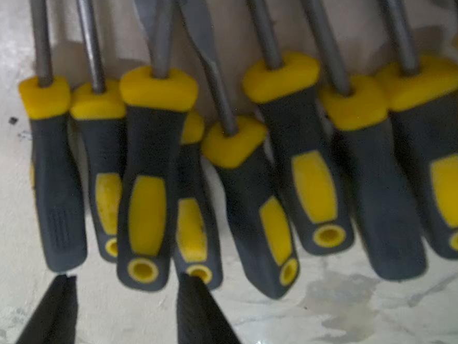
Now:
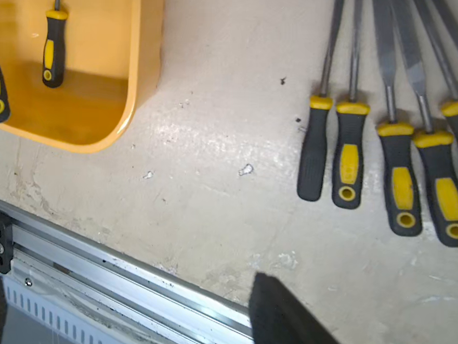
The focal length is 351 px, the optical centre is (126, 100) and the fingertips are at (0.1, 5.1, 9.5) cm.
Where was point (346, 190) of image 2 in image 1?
[117, 246]
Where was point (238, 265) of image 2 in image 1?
[0, 323]
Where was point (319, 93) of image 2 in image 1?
[37, 79]
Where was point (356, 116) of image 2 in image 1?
[110, 124]
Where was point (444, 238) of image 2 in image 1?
[266, 285]
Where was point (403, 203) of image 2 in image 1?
[192, 254]
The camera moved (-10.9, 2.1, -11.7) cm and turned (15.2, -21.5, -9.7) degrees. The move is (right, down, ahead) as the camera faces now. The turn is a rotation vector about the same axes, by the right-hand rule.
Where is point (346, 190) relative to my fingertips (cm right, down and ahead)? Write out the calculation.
Same point in image 1: (117, 246)
Lens distortion: small
With the camera's turn undone = (117, 246) rotated by (-15.2, 21.5, 9.7) degrees = (224, 393)
Disparity in y = 393 − 190 = 203 px
Pixels from centre = 393 − 100 = 293 px
Depth = (focal length × move down − pixels from centre × move ahead) ÷ disparity = (351 × 2.1 − 293 × (-11.7)) ÷ 203 = (737.1 − (-3428.1)) ÷ 203 = 4165.2 ÷ 203 = 20.5 cm
Right of the camera ≈ 12.9 cm
Down from the camera ≈ 4.9 cm
Offset = (right, down, depth) − fingertips = (12.9, 4.9, 20.5) − (0.1, 5.1, 9.5) = (12.8, -0.2, 11.0) cm
Between the fingers? no
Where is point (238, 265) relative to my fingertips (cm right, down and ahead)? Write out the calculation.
Same point in image 1: (0, 323)
Lens distortion: small
With the camera's turn undone = (0, 323) rotated by (-15.2, 21.5, 9.7) degrees = (77, 434)
Disparity in y = 434 − 265 = 169 px
Pixels from centre = 434 − 100 = 334 px
Depth = (focal length × move down − pixels from centre × move ahead) ÷ disparity = (351 × 2.1 − 334 × (-11.7)) ÷ 169 = (737.1 − (-3907.8)) ÷ 169 = 4644.9 ÷ 169 = 27.5 cm
Right of the camera ≈ 8.8 cm
Down from the camera ≈ 12.1 cm
Offset = (right, down, depth) − fingertips = (8.8, 12.1, 27.5) − (0.1, 5.1, 9.5) = (8.7, 7.0, 18.0) cm
Between the fingers? no
